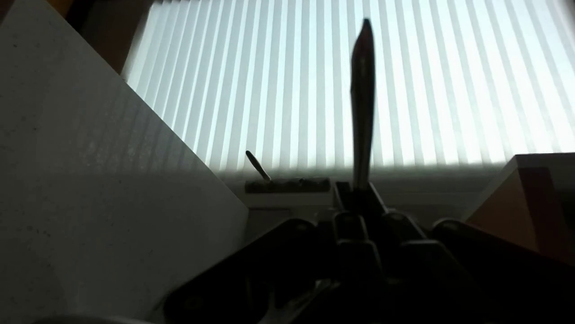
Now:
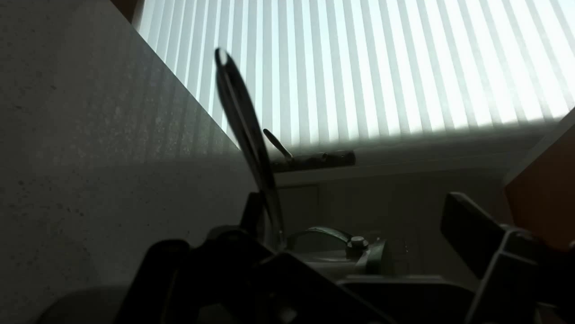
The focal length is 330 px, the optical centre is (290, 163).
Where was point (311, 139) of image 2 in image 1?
[291, 165]
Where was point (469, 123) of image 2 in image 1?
[437, 161]
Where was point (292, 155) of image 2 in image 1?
[270, 177]
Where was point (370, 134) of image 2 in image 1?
[345, 164]
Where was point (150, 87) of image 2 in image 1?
[126, 122]
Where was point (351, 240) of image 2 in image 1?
hidden
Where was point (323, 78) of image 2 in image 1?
[307, 107]
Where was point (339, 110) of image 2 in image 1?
[319, 138]
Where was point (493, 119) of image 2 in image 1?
[460, 159]
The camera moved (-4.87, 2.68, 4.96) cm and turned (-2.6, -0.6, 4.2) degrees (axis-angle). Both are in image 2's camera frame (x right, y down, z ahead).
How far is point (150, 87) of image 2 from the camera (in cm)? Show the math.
In image 1: (126, 122)
Lens distortion: small
With the camera's turn undone = (126, 122) rotated by (2.6, 0.6, -4.2) degrees = (126, 119)
Disparity in y = 119 − 87 = 32 px
Pixels from centre = 119 − 163 = -44 px
Depth = (focal length × move down − pixels from centre × move ahead) / disparity = (330 × 2.68 − (-44) × 4.96) / 32 = (884.4 − (-218.24)) / 32 = 1102.64 / 32 = 34.5 cm
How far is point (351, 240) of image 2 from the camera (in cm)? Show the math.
In image 1: hidden, so can't triangulate
Depth by eye ≈ 39.5 cm
